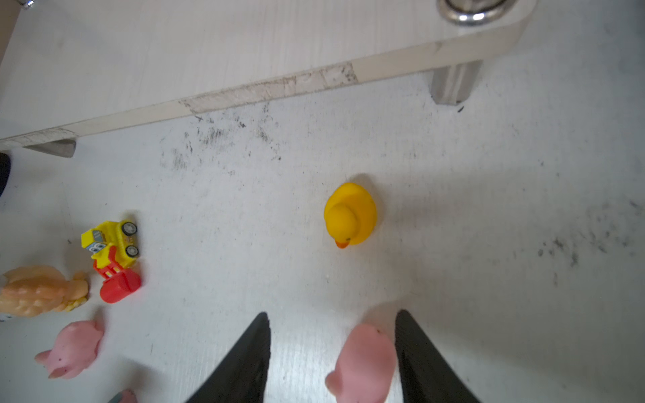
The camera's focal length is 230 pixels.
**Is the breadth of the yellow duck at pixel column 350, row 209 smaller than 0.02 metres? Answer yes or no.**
No.

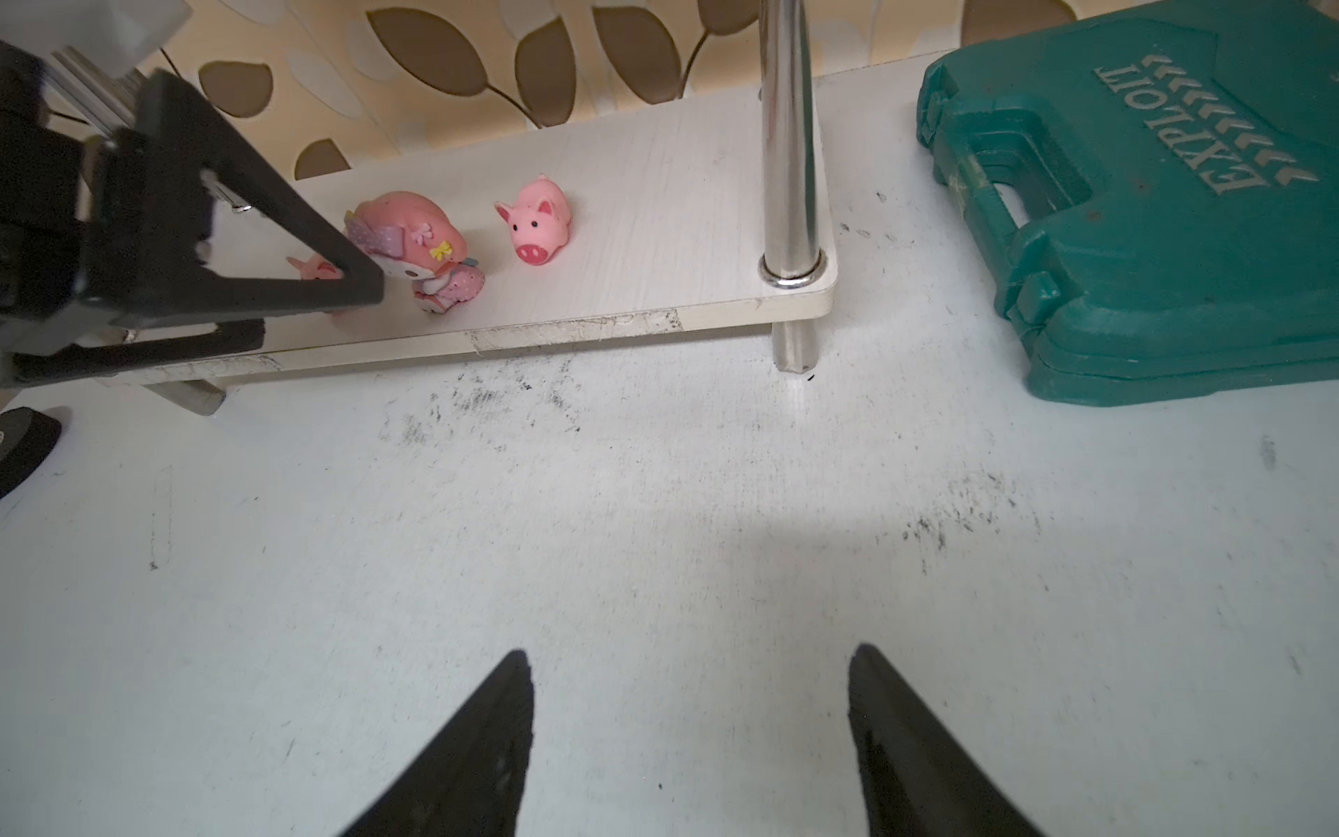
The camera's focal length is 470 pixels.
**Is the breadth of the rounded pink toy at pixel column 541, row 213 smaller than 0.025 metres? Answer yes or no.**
No.

